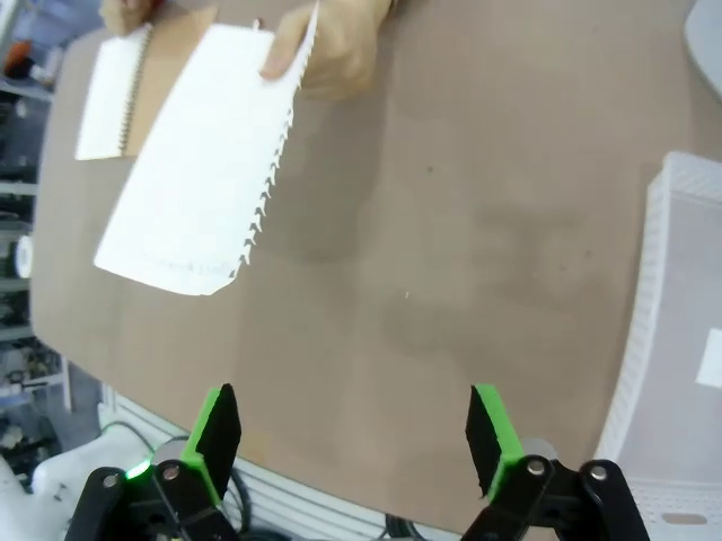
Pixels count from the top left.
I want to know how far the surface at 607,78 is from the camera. 11.1 inches.
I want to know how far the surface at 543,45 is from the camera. 11.8 inches.
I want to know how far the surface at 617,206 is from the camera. 11.4 inches.
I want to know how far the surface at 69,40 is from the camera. 79.7 inches.
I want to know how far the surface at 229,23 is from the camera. 16.6 inches.
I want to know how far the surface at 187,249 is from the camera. 9.0 inches.
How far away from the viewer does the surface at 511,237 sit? 12.9 inches.
